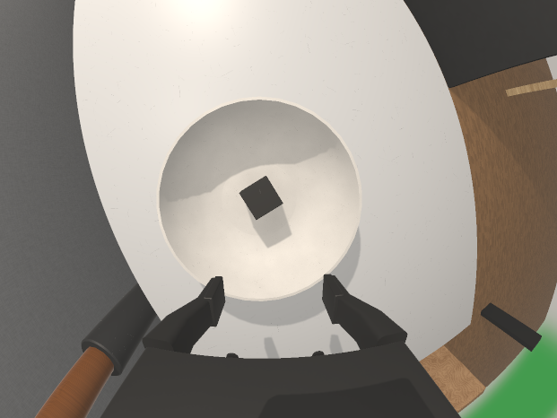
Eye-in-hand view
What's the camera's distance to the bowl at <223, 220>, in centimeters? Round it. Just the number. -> 24
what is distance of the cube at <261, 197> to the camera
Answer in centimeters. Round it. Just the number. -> 21
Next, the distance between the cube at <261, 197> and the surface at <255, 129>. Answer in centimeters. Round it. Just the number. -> 7
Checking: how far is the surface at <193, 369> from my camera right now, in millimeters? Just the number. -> 62
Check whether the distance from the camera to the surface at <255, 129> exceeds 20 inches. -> No.
